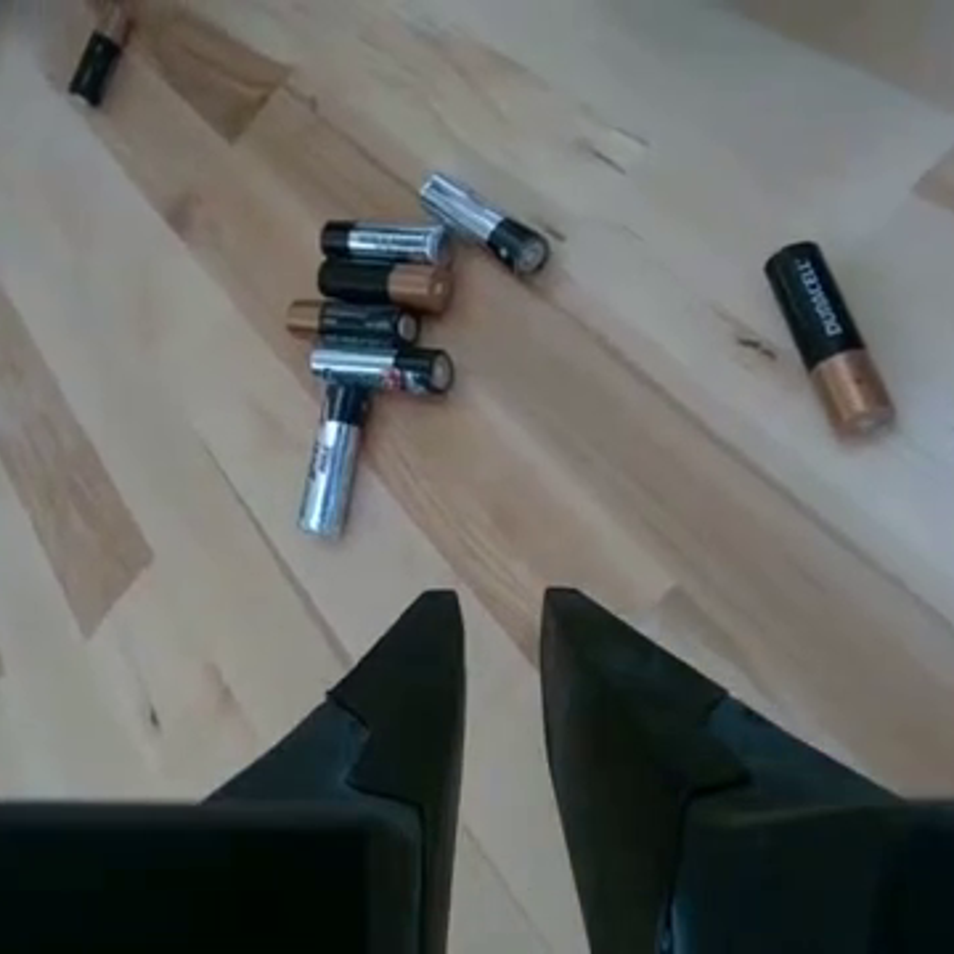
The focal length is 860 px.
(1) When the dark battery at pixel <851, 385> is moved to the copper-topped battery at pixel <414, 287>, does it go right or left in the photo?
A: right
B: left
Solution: B
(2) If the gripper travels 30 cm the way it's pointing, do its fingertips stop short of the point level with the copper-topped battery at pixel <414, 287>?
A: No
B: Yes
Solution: A
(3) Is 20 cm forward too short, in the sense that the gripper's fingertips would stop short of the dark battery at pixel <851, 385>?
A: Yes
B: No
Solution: B
